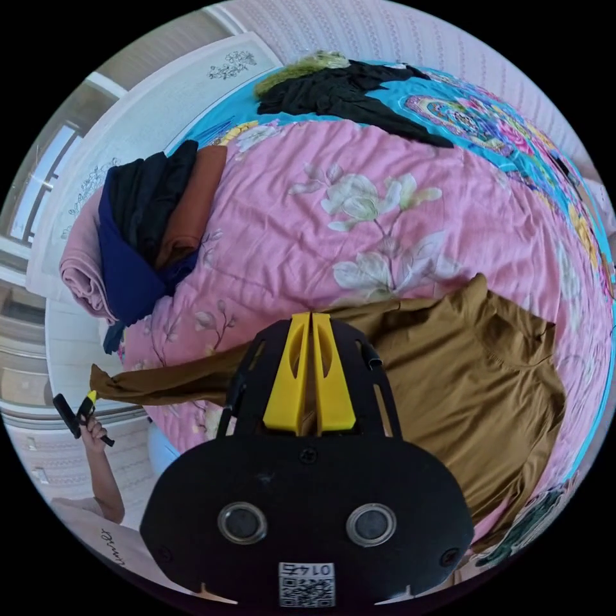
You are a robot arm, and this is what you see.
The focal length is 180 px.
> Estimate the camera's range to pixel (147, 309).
25.4cm
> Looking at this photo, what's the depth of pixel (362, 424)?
5.7cm
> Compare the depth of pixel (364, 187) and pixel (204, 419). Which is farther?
pixel (204, 419)
